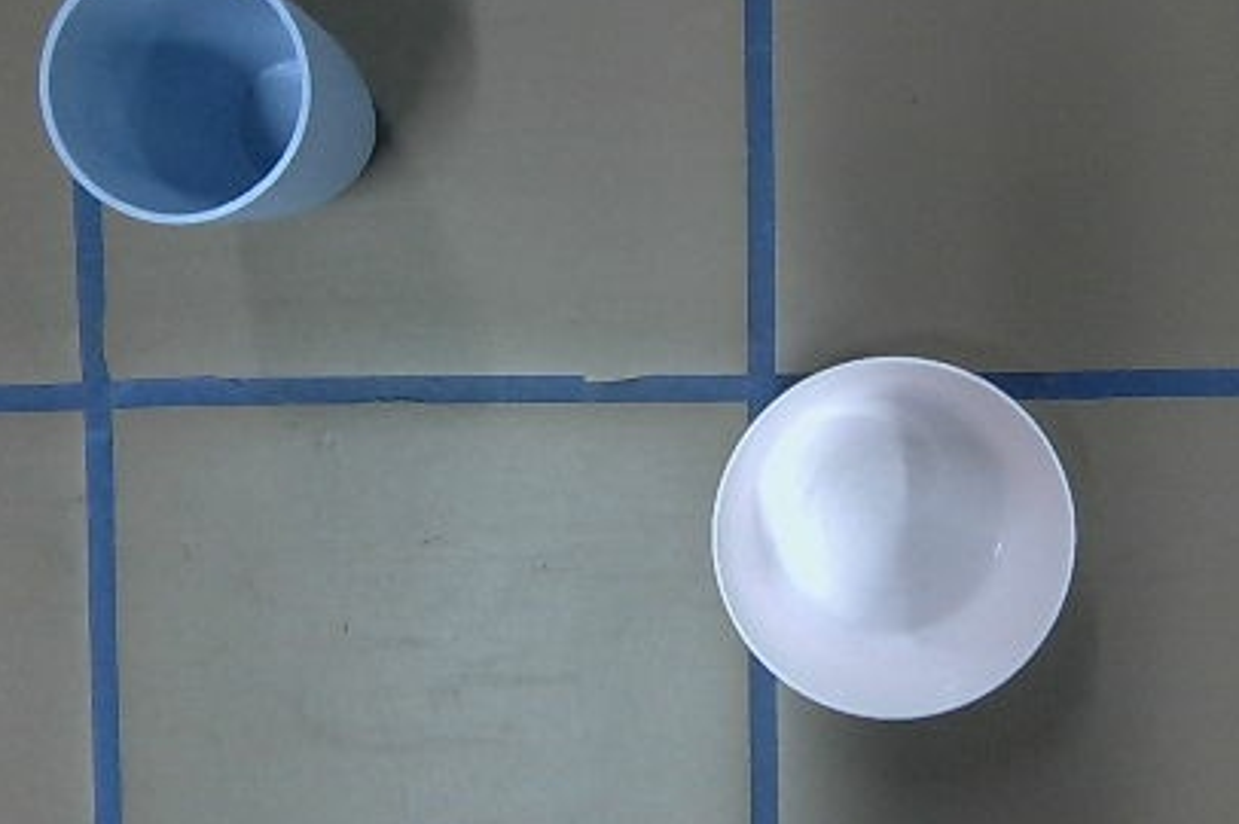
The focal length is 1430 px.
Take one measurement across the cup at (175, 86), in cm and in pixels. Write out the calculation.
Physical size ≈ 9.5 cm
Opposite edges: (41, 86), (364, 86)
Size in pixels = 364 − 41 = 323 px
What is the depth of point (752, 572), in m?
0.492
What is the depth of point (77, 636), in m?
0.517
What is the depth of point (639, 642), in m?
0.514
